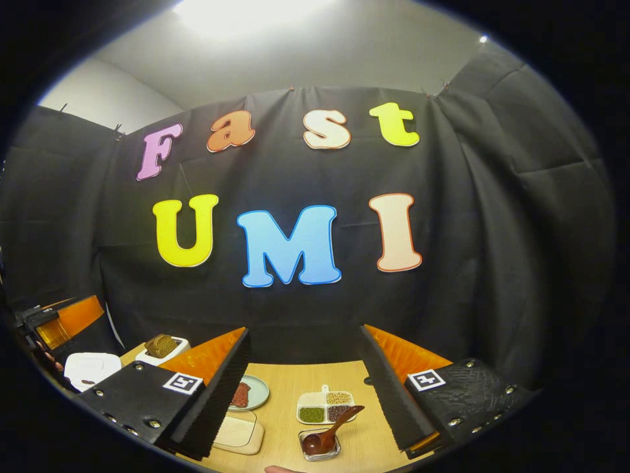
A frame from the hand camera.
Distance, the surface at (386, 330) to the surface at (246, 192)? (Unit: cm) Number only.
78.7
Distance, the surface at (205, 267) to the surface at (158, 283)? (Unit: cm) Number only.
24.7
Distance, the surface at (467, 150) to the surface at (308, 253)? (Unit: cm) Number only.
83.6
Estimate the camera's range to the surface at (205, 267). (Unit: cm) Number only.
70.6
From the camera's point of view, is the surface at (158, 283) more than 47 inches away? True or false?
false
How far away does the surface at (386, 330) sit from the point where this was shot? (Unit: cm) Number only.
69.1
